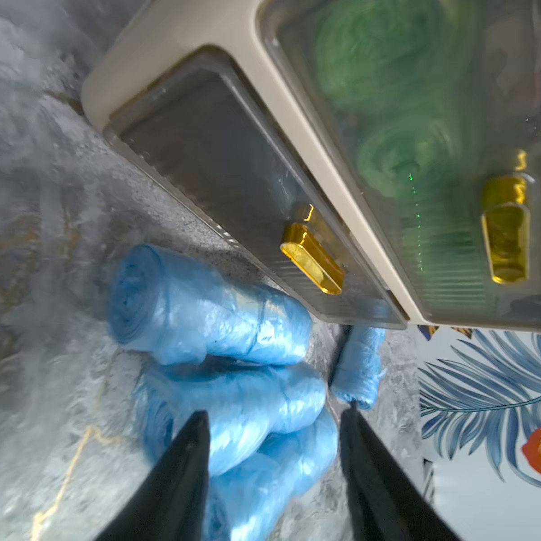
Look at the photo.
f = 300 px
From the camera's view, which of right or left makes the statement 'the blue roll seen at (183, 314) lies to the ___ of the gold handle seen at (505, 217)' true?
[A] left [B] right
A
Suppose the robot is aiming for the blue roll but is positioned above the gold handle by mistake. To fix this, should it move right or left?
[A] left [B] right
A
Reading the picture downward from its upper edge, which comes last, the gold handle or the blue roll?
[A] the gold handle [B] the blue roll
B
